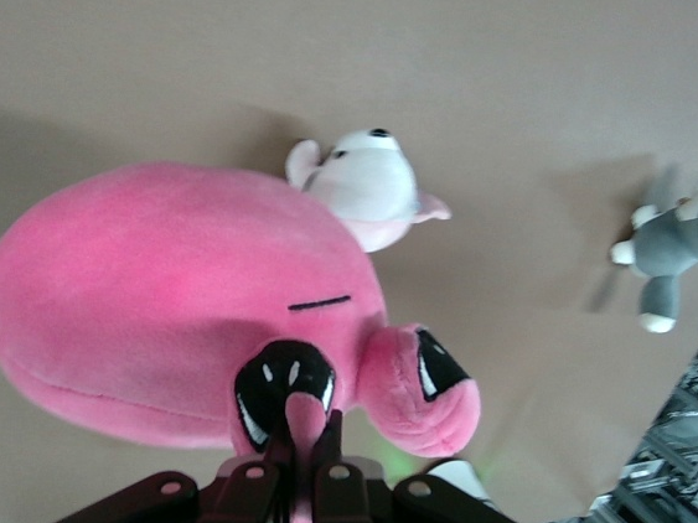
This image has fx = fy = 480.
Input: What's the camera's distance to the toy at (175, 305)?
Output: The camera is 17.3 cm from the toy at (175, 305).
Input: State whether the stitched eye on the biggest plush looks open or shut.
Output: Shut, a single dark line
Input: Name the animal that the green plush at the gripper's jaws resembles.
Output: That plush is pink, not green; its animal isn't clear.
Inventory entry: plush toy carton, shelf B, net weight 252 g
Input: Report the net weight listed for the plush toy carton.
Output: 252 g
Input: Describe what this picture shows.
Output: A dark gripper reaches toward a large pink plush toy with black mouth-like patches, with a white plush head behind it and a grey-blue plush off to the right on a plain beige surface.
